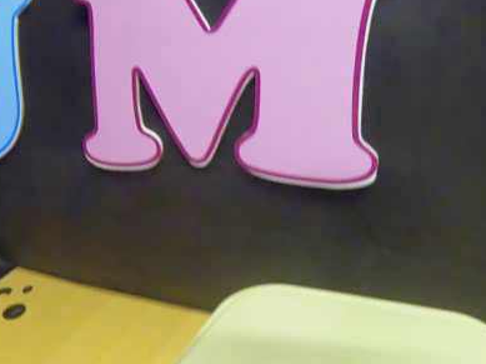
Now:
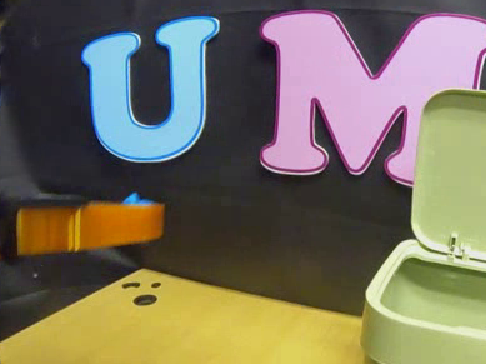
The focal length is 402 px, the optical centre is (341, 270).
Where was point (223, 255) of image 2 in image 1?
[80, 261]
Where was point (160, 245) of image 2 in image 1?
[24, 246]
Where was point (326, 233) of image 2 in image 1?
[179, 237]
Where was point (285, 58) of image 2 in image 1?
[98, 19]
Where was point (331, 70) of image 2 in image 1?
[155, 27]
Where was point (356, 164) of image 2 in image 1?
[198, 152]
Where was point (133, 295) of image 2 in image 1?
[3, 306]
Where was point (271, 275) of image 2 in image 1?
[134, 282]
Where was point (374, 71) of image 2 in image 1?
[211, 22]
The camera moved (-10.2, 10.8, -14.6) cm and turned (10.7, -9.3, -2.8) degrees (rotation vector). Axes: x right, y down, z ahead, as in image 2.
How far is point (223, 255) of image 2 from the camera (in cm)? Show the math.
Match in image 1: (80, 261)
Lens distortion: too large to triangulate
Estimated depth ~ 76.4 cm
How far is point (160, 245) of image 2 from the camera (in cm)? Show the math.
Match in image 1: (24, 246)
Lens distortion: too large to triangulate
Estimated depth ~ 80.1 cm
